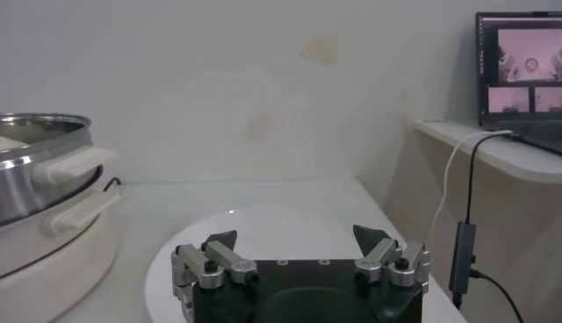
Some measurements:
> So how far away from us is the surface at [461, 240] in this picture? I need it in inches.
19.6 in
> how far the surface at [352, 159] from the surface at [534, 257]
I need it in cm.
60.5 cm
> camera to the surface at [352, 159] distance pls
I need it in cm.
75.2 cm
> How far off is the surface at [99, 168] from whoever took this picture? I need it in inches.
16.5 in
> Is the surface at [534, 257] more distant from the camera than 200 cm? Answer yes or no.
no
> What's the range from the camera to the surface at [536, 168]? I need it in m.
0.417 m
